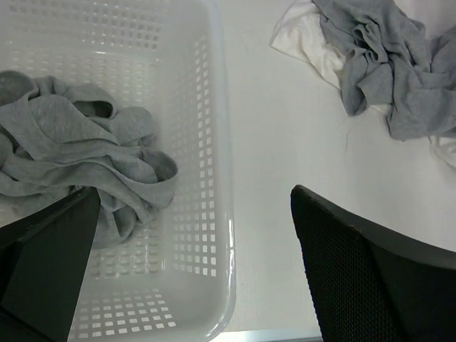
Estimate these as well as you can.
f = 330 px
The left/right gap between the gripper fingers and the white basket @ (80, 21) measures 124 mm left.
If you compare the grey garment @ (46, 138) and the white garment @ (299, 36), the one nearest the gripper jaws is the grey garment.
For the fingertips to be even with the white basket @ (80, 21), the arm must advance 261 mm.
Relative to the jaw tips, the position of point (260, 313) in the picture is lower.
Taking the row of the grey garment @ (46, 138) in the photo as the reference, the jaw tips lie below it.
